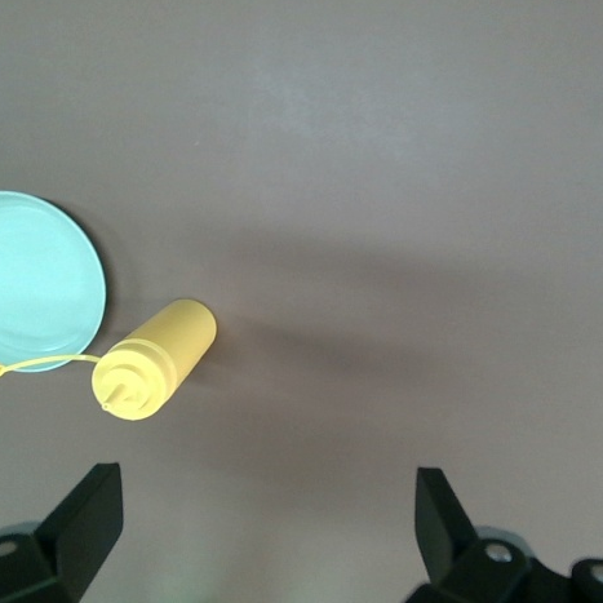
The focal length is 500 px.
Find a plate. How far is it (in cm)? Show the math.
Location: (14, 276)
Edges: (1, 191), (27, 358)
Apparent size = sqrt((27 - 1)^2 + (358 - 191)^2) = 169 px
Actual size: about 18.8 cm
Distance = focal length * actual size / apparent size = 500 * 18.8 / 169 = 55.6 cm
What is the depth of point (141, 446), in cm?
59.9
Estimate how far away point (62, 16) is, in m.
0.488
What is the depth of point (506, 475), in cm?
57.9
